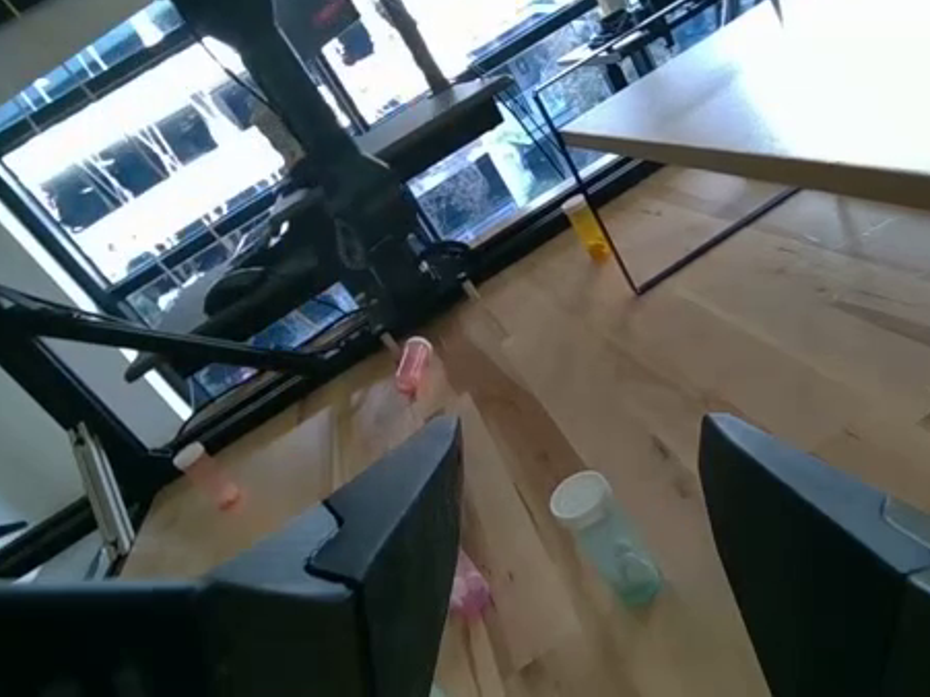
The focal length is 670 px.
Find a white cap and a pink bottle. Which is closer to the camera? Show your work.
White cap: pixel (582, 498), depth ~ 28.4 cm
Pink bottle: pixel (192, 460), depth ~ 59.0 cm
Compare the depths: 28.4 < 59.0
Closer: white cap
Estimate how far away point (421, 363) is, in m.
0.634
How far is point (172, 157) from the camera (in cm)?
333.1
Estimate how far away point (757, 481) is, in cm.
8.4
